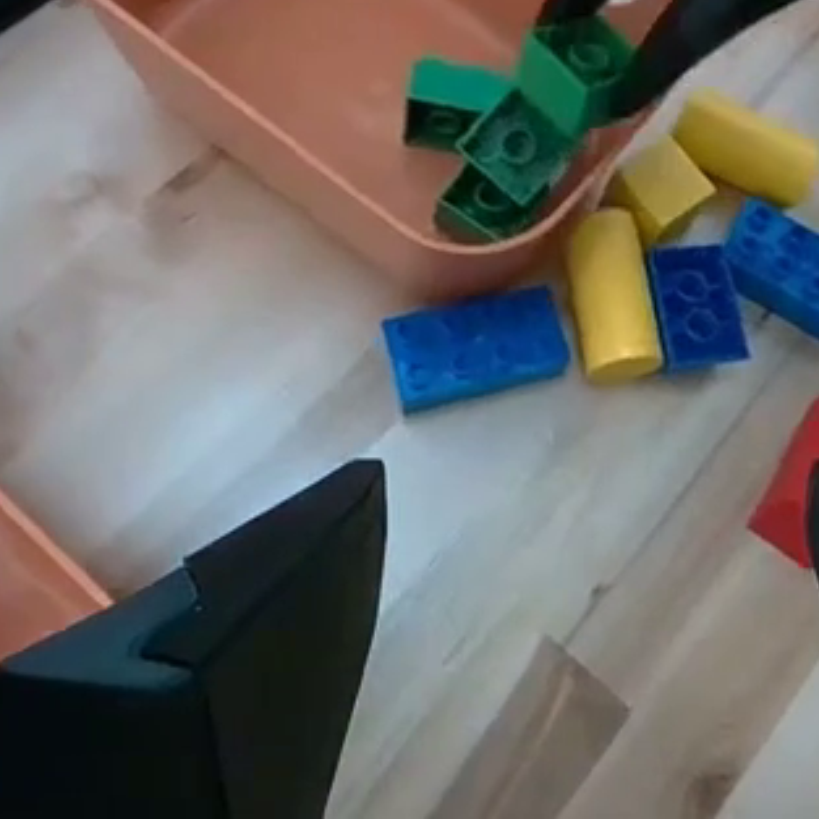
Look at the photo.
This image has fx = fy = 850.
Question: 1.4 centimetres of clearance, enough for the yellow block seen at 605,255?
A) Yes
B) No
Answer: B)

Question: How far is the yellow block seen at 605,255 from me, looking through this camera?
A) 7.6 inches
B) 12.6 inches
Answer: B)

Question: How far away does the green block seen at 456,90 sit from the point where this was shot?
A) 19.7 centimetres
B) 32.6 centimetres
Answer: B)

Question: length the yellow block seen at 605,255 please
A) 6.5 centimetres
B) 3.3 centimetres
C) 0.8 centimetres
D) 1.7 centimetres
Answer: A)

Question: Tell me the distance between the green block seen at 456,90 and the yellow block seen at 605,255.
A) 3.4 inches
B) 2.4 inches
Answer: A)

